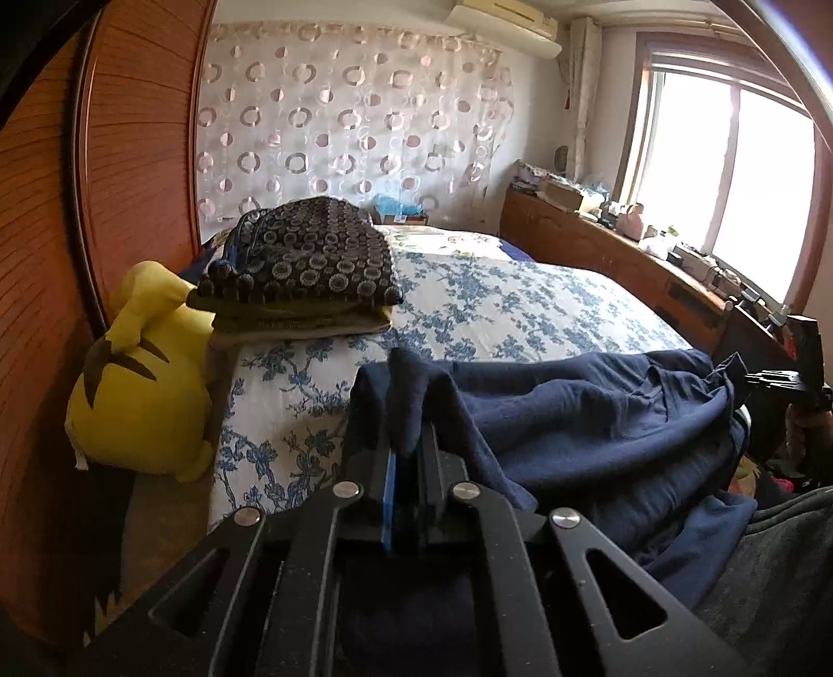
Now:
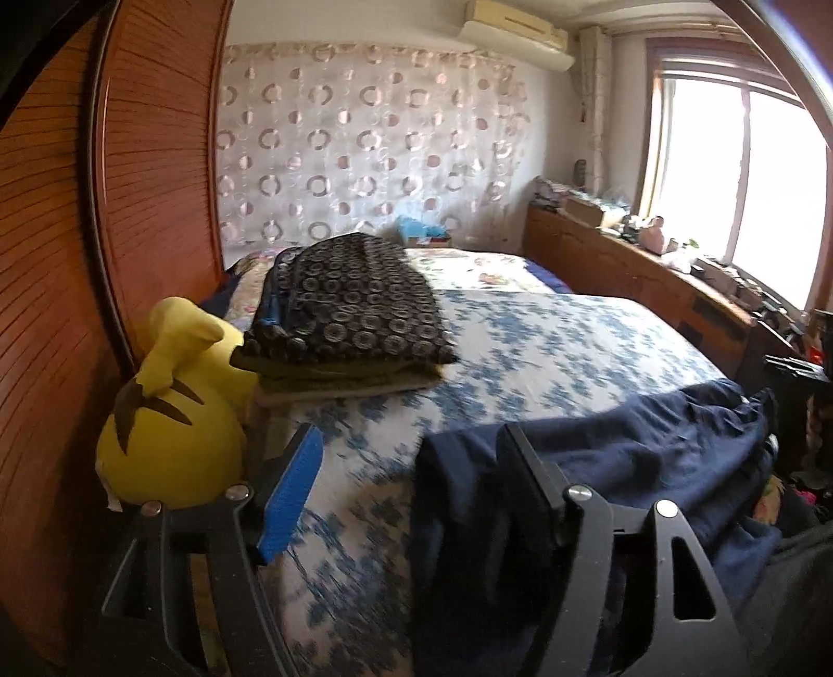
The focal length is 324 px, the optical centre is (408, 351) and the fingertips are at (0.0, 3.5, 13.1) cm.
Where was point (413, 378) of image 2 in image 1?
[359, 321]
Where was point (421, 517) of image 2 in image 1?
[351, 446]
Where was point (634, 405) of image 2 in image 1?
[591, 360]
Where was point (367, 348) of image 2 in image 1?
[312, 285]
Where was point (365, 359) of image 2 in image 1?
[311, 297]
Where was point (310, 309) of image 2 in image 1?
[265, 254]
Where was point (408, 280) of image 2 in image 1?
[364, 234]
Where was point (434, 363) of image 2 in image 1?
[380, 305]
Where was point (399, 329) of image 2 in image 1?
[345, 269]
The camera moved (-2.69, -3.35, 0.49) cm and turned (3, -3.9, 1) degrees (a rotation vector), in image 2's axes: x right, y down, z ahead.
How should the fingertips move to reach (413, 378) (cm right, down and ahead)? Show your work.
In image 1: (359, 321)
Lens distortion: small
Without the rotation = (359, 321) rotated by (-3, 3.9, -1) degrees = (381, 339)
Shift in y = 339 - 378 = -39 px
Pixels from centre = 339 - 351 = -12 px
Depth = (focal length * move down - pixels from centre * move ahead) / shift = (324 * (-3.35) - (-12) * 0.49) / (-39) = (-1085.4 - (-5.88)) / (-39) = -1079.52 / (-39) = 27.7 cm
Right of the camera = (x - centre x) * depth / focal length = (413 - 408) * 27.7 / 324 = 0.4 cm
Down from the camera = (y - centre y) * depth / focal length = (378 - 351) * 27.7 / 324 = 2.3 cm
From the fingertips = (right, down, depth) - fingertips = (0.4, 2.3, 27.7) - (0.0, 3.5, 13.1) = (0.4, -1.2, 14.6) cm
Between the fingers? no
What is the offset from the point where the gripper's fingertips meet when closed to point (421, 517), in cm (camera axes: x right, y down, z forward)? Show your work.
In image 1: (351, 446)
Lens distortion: too large to triangulate
Depth by eye ≈ 17.4 cm
Right of the camera ≈ 0.8 cm
Down from the camera ≈ 9.9 cm
From the fingertips = (right, down, depth) - fingertips = (0.8, 9.9, 17.4) - (0.0, 3.5, 13.1) = (0.8, 6.4, 4.3) cm
Between the fingers? no
